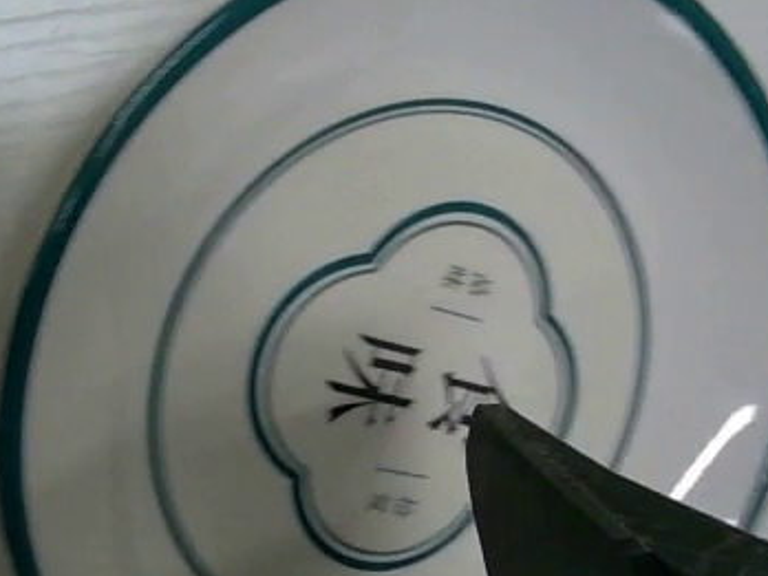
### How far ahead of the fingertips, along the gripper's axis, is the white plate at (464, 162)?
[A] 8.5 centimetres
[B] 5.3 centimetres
B

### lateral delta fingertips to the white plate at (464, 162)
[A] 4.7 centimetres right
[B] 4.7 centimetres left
A

